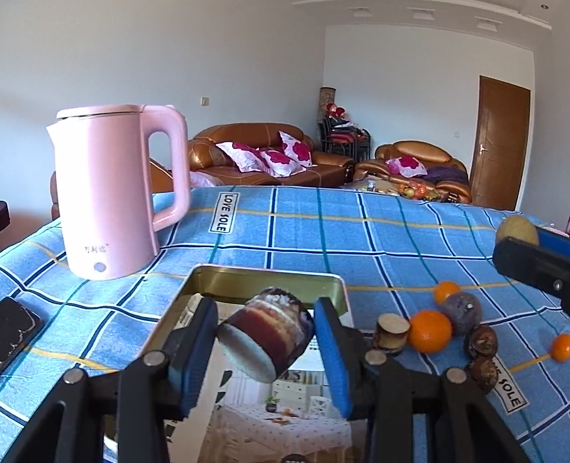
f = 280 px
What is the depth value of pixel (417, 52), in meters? 3.272
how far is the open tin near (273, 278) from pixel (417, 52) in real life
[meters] 4.585
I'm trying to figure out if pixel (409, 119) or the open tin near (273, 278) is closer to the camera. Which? open tin near (273, 278)
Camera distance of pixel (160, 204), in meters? 0.461
